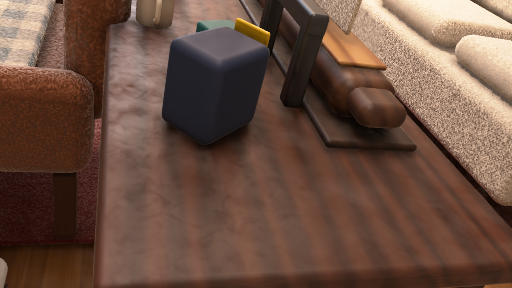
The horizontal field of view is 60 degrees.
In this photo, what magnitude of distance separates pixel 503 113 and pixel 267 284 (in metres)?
1.56

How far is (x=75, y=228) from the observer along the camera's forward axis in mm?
1326

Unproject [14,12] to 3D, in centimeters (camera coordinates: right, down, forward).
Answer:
(-71.4, -38.9, 132.6)

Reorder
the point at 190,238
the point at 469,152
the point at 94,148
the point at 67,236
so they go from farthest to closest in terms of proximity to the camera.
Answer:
the point at 469,152 > the point at 94,148 > the point at 67,236 > the point at 190,238

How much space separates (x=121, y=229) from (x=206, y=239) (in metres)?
0.10

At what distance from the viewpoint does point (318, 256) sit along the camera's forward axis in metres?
0.54

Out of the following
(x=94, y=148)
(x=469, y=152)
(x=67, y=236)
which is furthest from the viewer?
(x=469, y=152)

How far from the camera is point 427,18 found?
223.5cm

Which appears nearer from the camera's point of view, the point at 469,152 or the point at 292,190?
the point at 292,190

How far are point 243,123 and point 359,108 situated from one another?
0.626 ft

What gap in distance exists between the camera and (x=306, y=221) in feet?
1.91

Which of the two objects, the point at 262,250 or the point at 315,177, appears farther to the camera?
the point at 315,177

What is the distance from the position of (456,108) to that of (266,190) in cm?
155.5

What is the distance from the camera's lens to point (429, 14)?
2237 millimetres

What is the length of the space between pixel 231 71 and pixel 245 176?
0.15 m

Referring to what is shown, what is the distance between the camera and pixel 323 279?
51.7 centimetres

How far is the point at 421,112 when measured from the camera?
2.12 m

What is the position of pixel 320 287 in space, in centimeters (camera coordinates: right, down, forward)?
(7.5, 16.7, 52.1)

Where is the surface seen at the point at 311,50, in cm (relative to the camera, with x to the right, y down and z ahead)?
(9.4, -15.9, 76.0)

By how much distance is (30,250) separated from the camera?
51.01 inches

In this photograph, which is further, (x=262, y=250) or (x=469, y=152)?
(x=469, y=152)

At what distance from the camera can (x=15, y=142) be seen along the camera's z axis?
99.6 cm

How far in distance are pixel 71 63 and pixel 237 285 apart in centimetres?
72.3
